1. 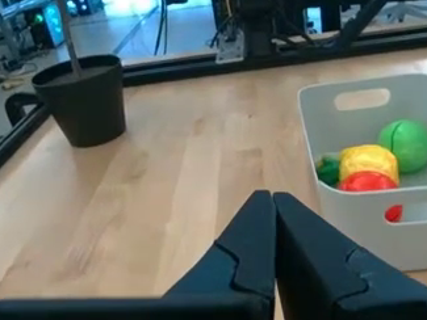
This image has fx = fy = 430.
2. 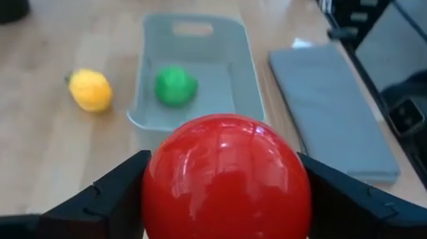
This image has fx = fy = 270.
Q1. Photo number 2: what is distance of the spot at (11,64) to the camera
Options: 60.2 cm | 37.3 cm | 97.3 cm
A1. 37.3 cm

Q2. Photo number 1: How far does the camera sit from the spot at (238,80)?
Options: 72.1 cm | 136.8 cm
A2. 72.1 cm

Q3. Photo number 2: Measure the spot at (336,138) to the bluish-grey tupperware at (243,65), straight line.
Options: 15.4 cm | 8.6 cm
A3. 15.4 cm

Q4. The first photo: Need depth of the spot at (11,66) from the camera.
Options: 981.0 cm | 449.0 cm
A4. 449.0 cm

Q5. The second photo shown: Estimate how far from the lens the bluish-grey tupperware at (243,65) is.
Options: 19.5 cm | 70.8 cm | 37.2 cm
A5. 37.2 cm

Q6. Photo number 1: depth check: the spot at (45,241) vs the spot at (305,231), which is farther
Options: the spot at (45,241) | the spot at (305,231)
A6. the spot at (45,241)

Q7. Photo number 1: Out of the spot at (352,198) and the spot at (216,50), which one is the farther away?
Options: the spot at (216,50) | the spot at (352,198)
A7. the spot at (216,50)

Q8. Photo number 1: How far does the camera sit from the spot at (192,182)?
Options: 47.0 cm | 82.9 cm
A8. 47.0 cm

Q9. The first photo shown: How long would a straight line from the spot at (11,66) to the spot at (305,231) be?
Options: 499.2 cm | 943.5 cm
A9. 499.2 cm

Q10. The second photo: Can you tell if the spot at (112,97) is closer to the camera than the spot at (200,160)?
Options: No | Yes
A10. No

